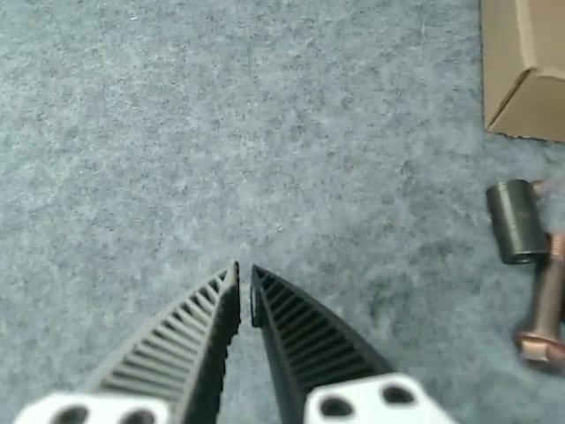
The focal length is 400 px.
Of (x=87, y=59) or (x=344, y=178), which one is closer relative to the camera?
(x=344, y=178)

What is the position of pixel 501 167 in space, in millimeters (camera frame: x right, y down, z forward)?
(107, -23, 197)

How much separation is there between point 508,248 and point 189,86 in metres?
0.20

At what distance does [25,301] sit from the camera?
19.7cm

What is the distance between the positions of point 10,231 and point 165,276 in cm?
9.6

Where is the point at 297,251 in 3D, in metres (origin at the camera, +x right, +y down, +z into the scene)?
(0.007, 0.017, 0.190)

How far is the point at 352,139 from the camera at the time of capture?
215mm

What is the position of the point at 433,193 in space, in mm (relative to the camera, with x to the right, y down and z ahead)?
(73, -10, 195)

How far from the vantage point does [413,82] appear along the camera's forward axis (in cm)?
22.8

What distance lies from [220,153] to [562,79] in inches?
6.44

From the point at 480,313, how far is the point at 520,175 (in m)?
0.07

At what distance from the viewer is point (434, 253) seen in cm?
18.2

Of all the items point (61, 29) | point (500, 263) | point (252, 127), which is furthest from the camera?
point (61, 29)

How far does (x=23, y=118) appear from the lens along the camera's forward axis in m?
0.25

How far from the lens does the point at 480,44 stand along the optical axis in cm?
23.4

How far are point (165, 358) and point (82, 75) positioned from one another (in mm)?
239

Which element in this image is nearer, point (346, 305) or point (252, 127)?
point (346, 305)

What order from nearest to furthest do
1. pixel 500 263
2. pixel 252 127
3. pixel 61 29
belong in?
pixel 500 263 → pixel 252 127 → pixel 61 29

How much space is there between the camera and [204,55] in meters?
0.26

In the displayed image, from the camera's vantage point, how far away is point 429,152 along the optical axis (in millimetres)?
206

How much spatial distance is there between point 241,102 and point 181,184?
0.203 ft

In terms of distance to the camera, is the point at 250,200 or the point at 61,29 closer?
the point at 250,200

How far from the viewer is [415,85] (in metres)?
0.23
